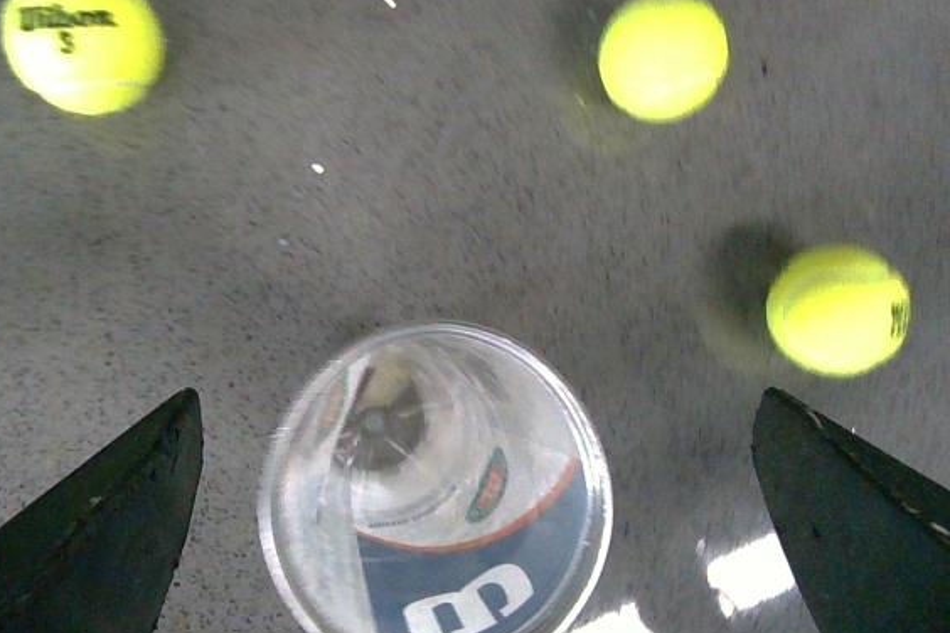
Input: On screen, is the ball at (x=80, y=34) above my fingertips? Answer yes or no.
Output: Yes
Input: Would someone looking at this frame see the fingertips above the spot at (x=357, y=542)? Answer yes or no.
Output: Yes
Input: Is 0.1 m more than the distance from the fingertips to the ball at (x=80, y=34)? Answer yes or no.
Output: No
